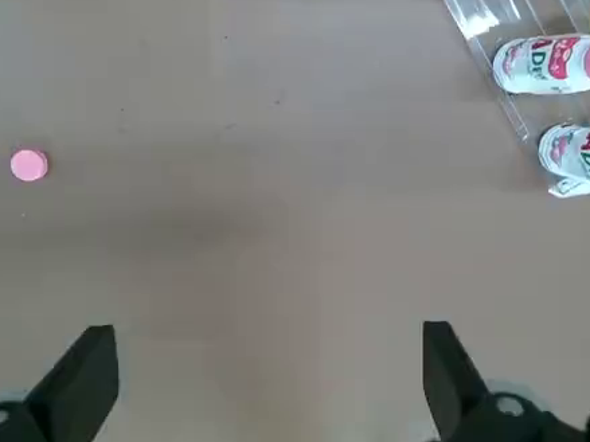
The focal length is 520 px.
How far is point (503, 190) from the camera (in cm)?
66.8
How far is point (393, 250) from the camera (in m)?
0.672
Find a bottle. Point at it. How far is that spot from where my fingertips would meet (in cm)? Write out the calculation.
Where the fingertips would meet: at (274, 326), depth: about 15.6 cm
Bottle: at (567, 62), depth: about 49.0 cm
Forward = object depth - fingertip depth = 49.0 - 15.6 = 33.4 cm
Right of the fingertips: about 25.9 cm
Down from the fingertips: about -13.3 cm
Straight-line distance = sqrt(forward^2 + right^2 + down^2) = sqrt(33.4^2 + 25.9^2 + (-13.3)^2) = 44.3 cm
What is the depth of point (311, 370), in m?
0.688
